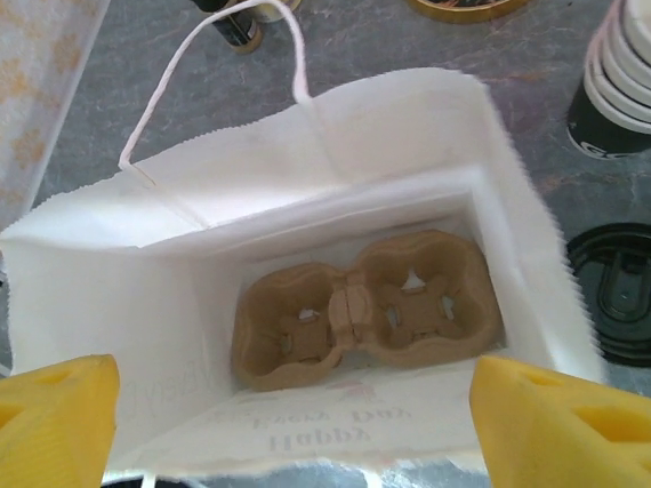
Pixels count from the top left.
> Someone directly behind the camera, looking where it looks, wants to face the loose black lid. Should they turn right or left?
Right.
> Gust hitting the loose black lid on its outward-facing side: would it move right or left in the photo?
Left.
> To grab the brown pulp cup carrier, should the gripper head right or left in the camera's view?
Right.
